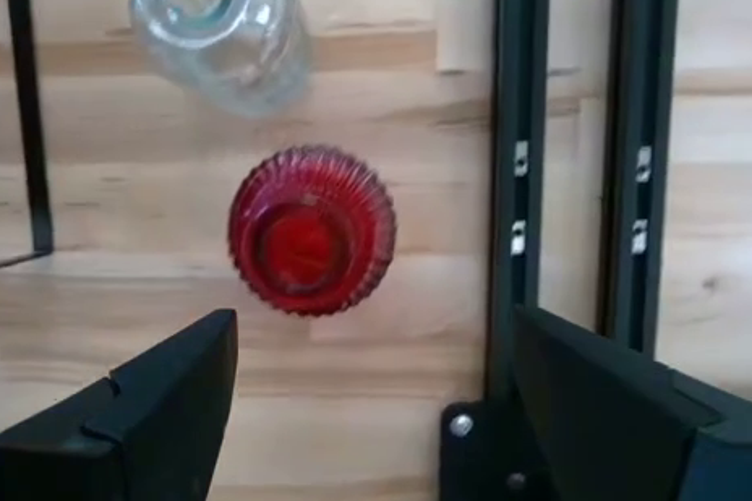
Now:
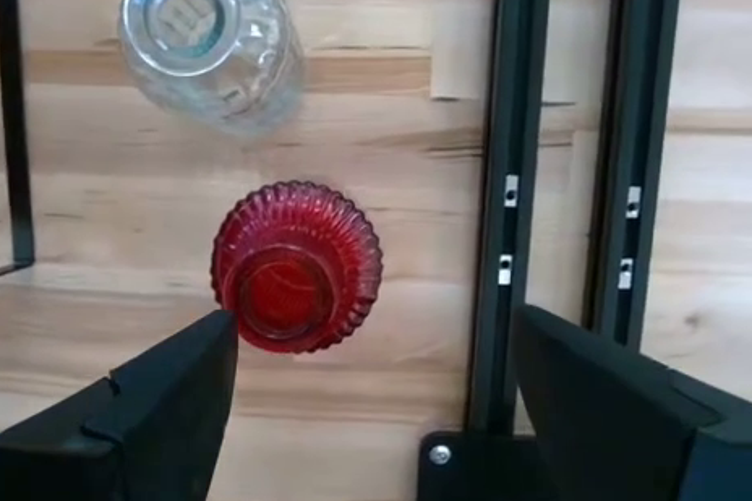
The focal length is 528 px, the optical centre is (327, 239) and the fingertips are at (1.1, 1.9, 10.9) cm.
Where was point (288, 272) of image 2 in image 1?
[304, 227]
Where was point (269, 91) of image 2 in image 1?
[279, 63]
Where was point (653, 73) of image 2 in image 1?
[658, 35]
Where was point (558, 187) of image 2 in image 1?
[566, 155]
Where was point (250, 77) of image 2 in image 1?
[260, 46]
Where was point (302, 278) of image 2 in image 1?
[318, 233]
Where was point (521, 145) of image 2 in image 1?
[528, 112]
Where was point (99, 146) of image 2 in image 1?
[115, 134]
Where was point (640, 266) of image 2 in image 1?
[654, 231]
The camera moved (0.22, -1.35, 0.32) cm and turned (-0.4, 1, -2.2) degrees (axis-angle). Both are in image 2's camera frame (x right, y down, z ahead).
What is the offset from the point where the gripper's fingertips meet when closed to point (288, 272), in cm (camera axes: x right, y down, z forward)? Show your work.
Same point in image 1: (304, 227)
Lens distortion: small
Corrected for the turn = (304, 227) rotated by (0.4, -1, 2.2) degrees = (295, 222)
Shift in y = 222 − 272 = -50 px
Pixels from centre = 222 − 239 = -17 px
Depth = (focal length × move down − pixels from centre × move ahead) / shift = (528 × (-1.35) − (-17) × 0.32) / (-50) = (-712.8 − (-5.44)) / (-50) = -707.36 / (-50) = 14.1 cm
Right of the camera = (x − centre x) × depth / focal length = (288 − 327) × 14.1 / 528 = -1.0 cm
Down from the camera = (y − centre y) × depth / focal length = (272 − 239) × 14.1 / 528 = 0.9 cm
Offset = (right, down, depth) − fingertips = (-1.0, 0.9, 14.1) − (1.1, 1.9, 10.9) = (-2.1, -1.0, 3.2) cm
Is that point where the fingertips would close? no
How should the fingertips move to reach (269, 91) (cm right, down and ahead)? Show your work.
Same point in image 1: (279, 63)
Lens distortion: small
Corrected for the turn = (279, 63) rotated by (0.4, -1, 2.2) degrees = (276, 57)
Shift in y = 57 − 91 = -34 px
Pixels from centre = 57 − 239 = -182 px
Depth = (focal length × move down − pixels from centre × move ahead) / shift = (528 × (-1.35) − (-182) × 0.32) / (-34) = (-712.8 − (-58.24)) / (-34) = -654.56 / (-34) = 19.3 cm
Right of the camera = (x − centre x) × depth / focal length = (269 − 327) × 19.3 / 528 = -2.1 cm
Down from the camera = (y − centre y) × depth / focal length = (91 − 239) × 19.3 / 528 = -5.4 cm
Offset = (right, down, depth) − fingertips = (-2.1, -5.4, 19.3) − (1.1, 1.9, 10.9) = (-3.2, -7.3, 8.4) cm
Is that point where the fingertips would close? no
